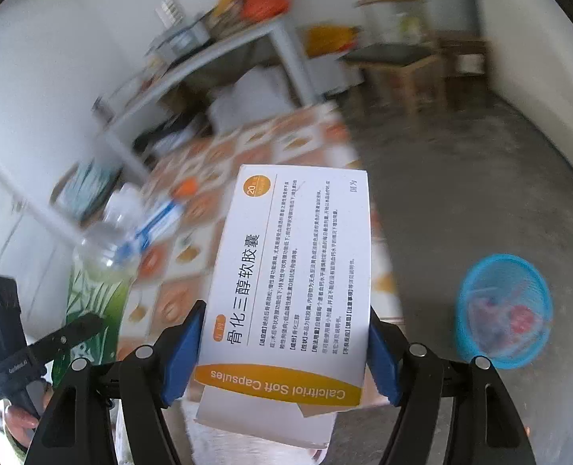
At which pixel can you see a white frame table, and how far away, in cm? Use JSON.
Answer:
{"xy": [219, 50], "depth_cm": 76.8}

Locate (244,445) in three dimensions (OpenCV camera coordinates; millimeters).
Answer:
(-44, 235, 191)

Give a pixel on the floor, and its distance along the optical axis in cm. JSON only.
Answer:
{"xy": [460, 186], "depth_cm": 77.3}

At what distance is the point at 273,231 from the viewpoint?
0.12 meters

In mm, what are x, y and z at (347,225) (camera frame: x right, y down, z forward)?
(29, -4, 116)

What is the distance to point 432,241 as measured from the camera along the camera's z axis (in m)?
0.71

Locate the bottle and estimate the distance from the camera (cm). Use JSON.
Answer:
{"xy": [98, 273], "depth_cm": 16.2}

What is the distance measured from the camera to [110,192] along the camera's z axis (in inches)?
47.80

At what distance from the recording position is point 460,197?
2.452ft

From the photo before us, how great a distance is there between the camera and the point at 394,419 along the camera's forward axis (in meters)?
0.45

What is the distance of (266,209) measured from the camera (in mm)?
123

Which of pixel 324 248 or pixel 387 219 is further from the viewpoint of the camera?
pixel 387 219

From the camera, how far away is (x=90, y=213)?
117.4 cm

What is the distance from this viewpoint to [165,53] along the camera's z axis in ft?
2.61

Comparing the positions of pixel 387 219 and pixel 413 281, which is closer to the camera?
pixel 413 281

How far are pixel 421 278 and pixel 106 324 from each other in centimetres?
75.8

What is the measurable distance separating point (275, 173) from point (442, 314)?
2.217ft

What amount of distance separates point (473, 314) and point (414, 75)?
1.35m

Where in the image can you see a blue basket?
(502, 309)

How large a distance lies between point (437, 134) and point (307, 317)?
1282 millimetres

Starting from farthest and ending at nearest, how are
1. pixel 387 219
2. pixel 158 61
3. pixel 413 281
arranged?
pixel 158 61 > pixel 387 219 > pixel 413 281
